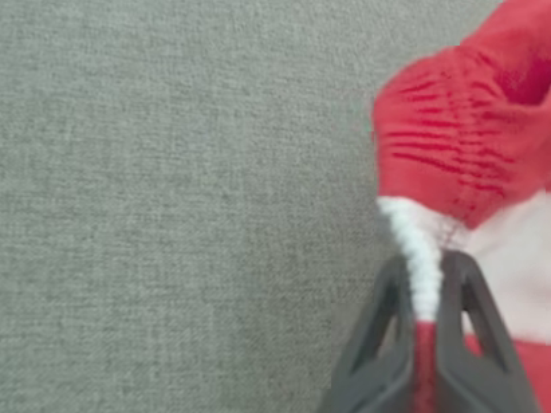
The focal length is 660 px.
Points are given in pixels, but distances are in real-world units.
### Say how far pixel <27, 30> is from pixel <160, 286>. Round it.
Roughly 9 cm

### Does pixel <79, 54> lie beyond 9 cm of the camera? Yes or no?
Yes

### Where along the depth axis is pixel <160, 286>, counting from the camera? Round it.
Roughly 16 cm

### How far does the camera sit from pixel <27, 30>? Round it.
Roughly 20 cm

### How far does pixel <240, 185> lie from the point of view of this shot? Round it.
Roughly 19 cm

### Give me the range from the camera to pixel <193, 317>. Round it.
Roughly 16 cm

